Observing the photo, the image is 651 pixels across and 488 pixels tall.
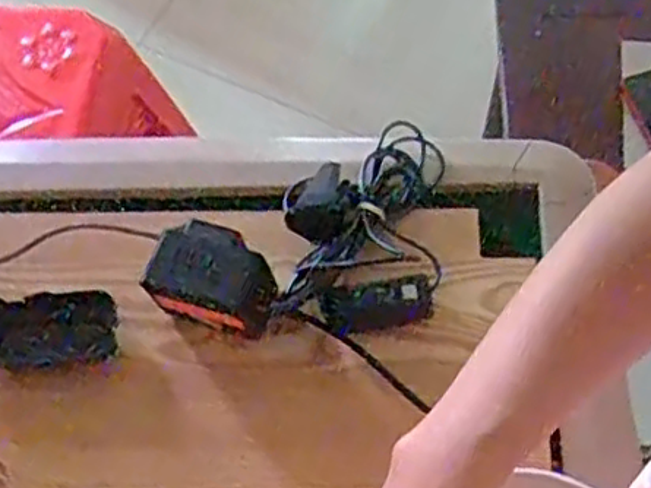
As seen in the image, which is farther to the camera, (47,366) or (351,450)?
(47,366)

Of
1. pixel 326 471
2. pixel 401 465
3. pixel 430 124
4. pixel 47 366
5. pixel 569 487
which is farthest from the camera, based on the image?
pixel 430 124

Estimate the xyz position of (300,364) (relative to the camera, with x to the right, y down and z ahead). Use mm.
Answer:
(-17, 85, 622)

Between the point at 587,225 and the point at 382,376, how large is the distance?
0.227m

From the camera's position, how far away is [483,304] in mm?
637

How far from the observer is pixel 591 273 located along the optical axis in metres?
0.411

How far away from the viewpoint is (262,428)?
61.8 centimetres

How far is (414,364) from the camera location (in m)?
0.616

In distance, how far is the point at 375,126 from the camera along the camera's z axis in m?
1.548

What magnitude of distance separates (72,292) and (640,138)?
70.5 centimetres

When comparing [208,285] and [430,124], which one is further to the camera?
[430,124]

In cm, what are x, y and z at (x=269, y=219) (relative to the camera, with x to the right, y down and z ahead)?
(-4.3, -1.9, 68.2)

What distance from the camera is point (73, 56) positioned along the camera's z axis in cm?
102.1

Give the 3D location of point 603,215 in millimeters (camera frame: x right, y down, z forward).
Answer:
(135, -14, 419)

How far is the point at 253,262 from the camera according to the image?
24.35 inches

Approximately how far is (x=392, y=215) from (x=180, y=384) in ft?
0.653

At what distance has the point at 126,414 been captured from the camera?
64.1cm

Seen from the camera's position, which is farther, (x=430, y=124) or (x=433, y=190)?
(x=430, y=124)

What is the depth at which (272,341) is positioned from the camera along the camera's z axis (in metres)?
0.627

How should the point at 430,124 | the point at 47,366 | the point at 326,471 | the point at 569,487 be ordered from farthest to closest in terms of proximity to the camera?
the point at 430,124 > the point at 47,366 > the point at 326,471 > the point at 569,487

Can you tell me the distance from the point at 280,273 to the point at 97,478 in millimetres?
196

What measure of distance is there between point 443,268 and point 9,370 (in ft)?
1.069

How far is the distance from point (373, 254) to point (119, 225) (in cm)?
20.0
